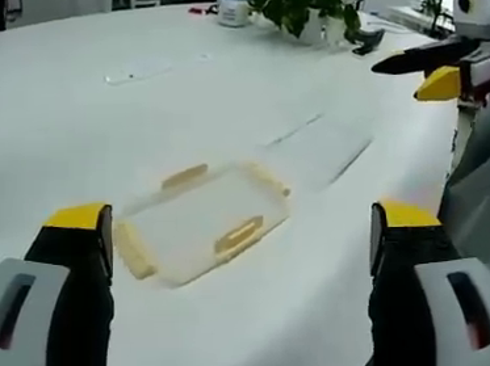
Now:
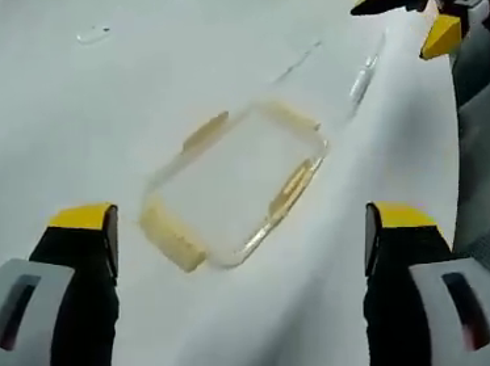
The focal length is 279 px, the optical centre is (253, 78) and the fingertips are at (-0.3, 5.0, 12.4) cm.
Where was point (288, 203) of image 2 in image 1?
[235, 249]
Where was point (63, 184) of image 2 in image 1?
[62, 191]
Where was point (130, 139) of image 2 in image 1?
[123, 171]
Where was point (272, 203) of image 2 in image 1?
[217, 243]
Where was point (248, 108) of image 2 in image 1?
[228, 167]
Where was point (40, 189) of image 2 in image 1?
[38, 191]
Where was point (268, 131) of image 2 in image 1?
[241, 190]
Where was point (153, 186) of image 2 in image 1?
[131, 212]
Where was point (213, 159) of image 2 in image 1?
[186, 201]
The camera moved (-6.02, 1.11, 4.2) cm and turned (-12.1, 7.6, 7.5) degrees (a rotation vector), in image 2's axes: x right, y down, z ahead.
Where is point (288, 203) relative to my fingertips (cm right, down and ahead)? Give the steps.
Match in image 1: (235, 249)
Lens distortion: significant, but it mostly cancels in the depth
Without the rotation = (235, 249) rotated by (12.1, -7.6, -7.5) degrees = (218, 181)
Disparity in x = 218 - 288 = -70 px
Pixels from centre = 218 - 253 = -35 px
Depth = (focal length * move right - pixels from centre * move ahead) / disparity = (279 * (-6.02) - (-35) * 4.2) / (-70) = (-1679.58 - (-147)) / (-70) = -1532.58 / (-70) = 21.9 cm
Right of the camera ~ 3.0 cm
Down from the camera ~ 10.7 cm
Offset = (right, down, depth) - fingertips = (3.0, 10.7, 21.9) - (-0.3, 5.0, 12.4) = (3.3, 5.7, 9.5) cm
Between the fingers? no
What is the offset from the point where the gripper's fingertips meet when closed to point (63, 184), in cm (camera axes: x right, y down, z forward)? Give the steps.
Match in image 1: (62, 191)
Lens distortion: too large to triangulate
Depth ~ 20.3 cm
Right of the camera ~ -17.8 cm
Down from the camera ~ 10.0 cm
Offset = (right, down, depth) - fingertips = (-17.8, 10.0, 20.3) - (-0.3, 5.0, 12.4) = (-17.5, 5.0, 7.9) cm
Between the fingers? no
